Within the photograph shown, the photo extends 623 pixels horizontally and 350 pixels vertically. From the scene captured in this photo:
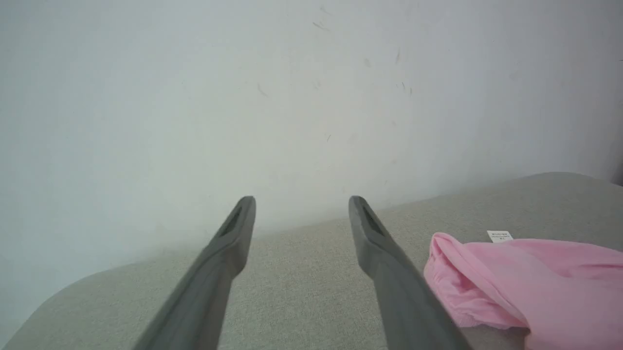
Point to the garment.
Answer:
(535, 286)

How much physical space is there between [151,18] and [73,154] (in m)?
0.274

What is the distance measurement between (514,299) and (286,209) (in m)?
0.421

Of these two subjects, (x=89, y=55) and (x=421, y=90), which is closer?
(x=89, y=55)

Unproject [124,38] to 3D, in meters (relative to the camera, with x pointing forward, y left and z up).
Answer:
(0.363, 0.289, 0.206)

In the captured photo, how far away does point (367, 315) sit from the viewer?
25.4cm

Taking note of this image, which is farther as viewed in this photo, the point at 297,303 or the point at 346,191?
the point at 346,191

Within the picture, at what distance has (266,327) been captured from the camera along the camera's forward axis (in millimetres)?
254

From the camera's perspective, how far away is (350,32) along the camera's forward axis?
0.431 metres

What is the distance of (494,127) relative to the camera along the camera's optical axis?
1.934 ft

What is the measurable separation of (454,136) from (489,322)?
0.454 meters

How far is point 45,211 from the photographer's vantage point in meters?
0.438

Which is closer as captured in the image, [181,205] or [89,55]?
[89,55]

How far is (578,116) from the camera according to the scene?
25.33 inches

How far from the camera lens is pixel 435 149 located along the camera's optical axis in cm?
57.7

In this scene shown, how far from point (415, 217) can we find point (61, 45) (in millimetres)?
633

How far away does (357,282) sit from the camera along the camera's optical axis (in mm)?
296

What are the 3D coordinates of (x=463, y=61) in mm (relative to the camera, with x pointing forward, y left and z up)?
(500, -320, 228)
